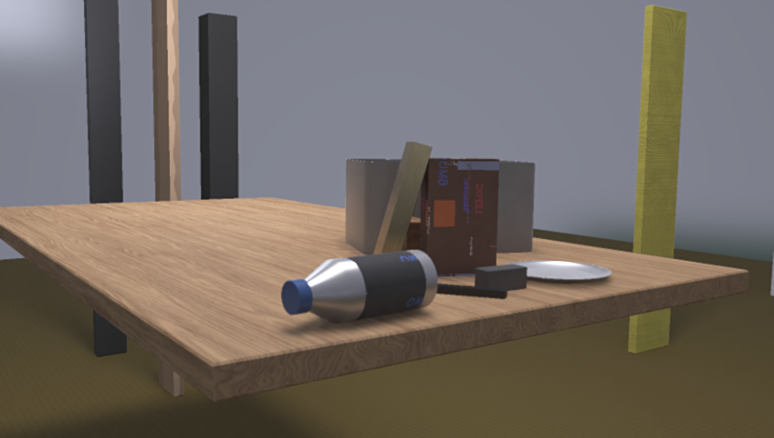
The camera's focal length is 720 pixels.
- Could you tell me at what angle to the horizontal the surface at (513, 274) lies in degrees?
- 89 deg.
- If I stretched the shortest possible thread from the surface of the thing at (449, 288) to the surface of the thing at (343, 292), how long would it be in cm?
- 6 centimetres.
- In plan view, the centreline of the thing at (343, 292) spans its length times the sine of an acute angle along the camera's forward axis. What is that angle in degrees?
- 40 deg.
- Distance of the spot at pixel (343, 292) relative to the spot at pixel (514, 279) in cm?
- 26 centimetres.
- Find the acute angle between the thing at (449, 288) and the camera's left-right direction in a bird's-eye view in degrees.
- 19 deg.
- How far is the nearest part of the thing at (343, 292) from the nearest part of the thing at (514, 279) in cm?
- 11 centimetres.
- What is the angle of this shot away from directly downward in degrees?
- 84 deg.
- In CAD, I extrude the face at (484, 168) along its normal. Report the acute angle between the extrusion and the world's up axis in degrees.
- 90 deg.
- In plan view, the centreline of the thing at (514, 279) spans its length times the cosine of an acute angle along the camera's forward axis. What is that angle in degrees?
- 58 deg.
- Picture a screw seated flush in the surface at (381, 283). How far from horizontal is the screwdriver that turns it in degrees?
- 16 deg.
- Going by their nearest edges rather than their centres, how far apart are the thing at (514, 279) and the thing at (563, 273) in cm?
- 2 centimetres.
